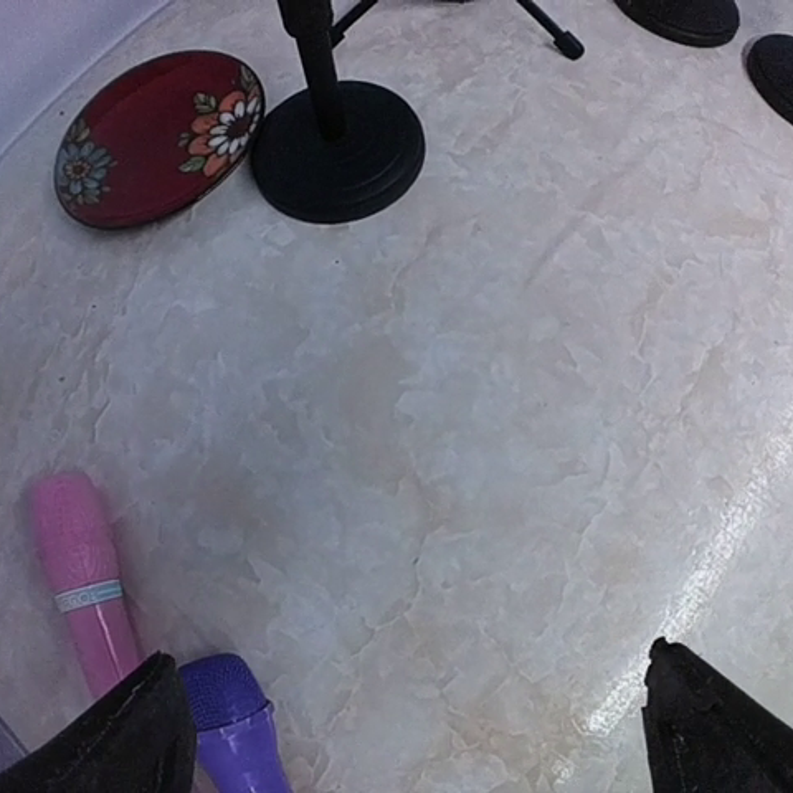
How far off is the red flowered plate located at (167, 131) from the fingertips in each gripper direction? Report lengths in cm.
left 16.8 centimetres, up 9.8 centimetres, forward 33.9 centimetres
Tell me how far the end effector's fingertips are from the pink microphone located at (71, 529). Report lengths in cm.
23.7 centimetres
Say whether the arm needs to shift left or right to align with the purple microphone located at (227, 698).
left
